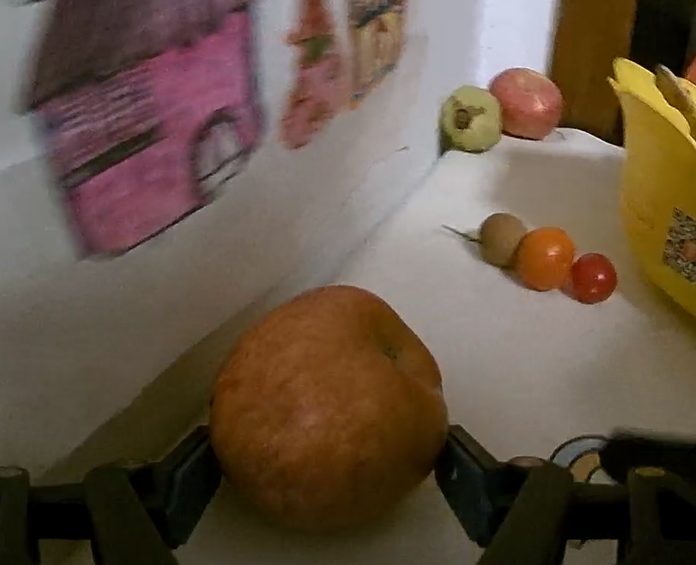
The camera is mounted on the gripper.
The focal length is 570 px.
Tell me how far into the scene the spot at (471, 311) sits, measured from the camera. Use cm.
25.3
what is distance of the spot at (194, 183) to the camera
Use cm.
14.7
Need depth of the spot at (129, 423) from the camera. Use cm.
14.2
So how much further back is the spot at (625, 240) than the spot at (667, 478), then (cm)?
23.5
How far off is the spot at (392, 34) from whoever took this picture (cm)?
25.9
I want to know how far the spot at (588, 104) is from the camera. Use cm.
49.8
